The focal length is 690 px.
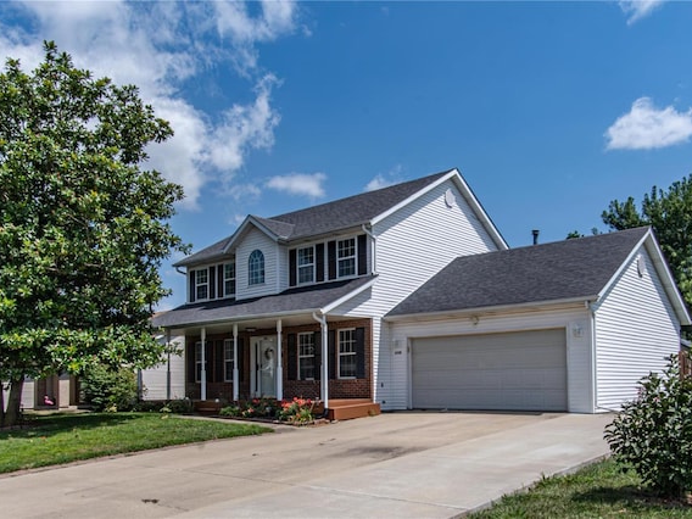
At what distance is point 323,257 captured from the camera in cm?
2230

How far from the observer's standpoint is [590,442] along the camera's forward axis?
11861 mm

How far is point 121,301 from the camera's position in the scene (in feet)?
56.9

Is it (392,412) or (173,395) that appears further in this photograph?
(173,395)

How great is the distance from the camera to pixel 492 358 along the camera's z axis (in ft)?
62.6

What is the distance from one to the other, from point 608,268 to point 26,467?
46.7ft

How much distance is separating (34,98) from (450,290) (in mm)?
12505

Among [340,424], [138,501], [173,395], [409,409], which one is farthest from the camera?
[173,395]

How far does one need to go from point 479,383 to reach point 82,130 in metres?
12.4

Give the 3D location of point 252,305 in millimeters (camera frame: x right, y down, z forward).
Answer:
(-3023, 1483, 22563)

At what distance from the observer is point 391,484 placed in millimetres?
9036

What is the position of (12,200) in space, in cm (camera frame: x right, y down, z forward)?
(-769, -136, 1607)

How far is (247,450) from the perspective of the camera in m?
13.3

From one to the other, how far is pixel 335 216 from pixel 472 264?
190 inches

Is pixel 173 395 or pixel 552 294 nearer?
pixel 552 294

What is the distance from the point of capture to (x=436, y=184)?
23047 mm

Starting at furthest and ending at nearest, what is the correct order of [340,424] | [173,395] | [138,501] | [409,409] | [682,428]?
1. [173,395]
2. [409,409]
3. [340,424]
4. [138,501]
5. [682,428]

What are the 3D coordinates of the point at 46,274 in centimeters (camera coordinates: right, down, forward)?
(-681, 35, 1587)

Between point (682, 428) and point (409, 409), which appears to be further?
point (409, 409)

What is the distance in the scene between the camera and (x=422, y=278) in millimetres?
22815

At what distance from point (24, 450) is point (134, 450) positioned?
2.05 m

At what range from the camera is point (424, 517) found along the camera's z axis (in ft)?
23.8

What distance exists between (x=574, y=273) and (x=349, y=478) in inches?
441
